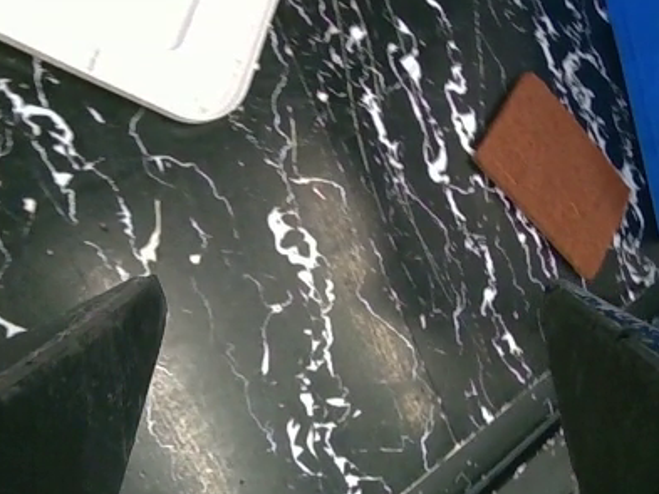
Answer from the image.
how far is the point at column 336, row 478 from the point at column 42, row 191 in real life
As the crow flies, the point at column 42, row 191 to the point at column 336, row 478 is 23.8 centimeters.
The point at column 574, row 374 is how far from the point at column 542, row 69?
Measured in 3D, the distance from the point at column 542, row 69 to the point at column 574, row 374 is 45.7 centimeters.
Judging from the image, how far is the point at column 617, row 392 from the point at column 312, row 166?
Measured point to point, the point at column 617, row 392 and the point at column 312, row 166 are 32.7 centimeters apart.
I'd like to know which is nearer the camera: the point at column 617, row 392 or the point at column 42, row 191.
Measured from the camera, the closer of the point at column 617, row 392 and the point at column 42, row 191 is the point at column 617, row 392.
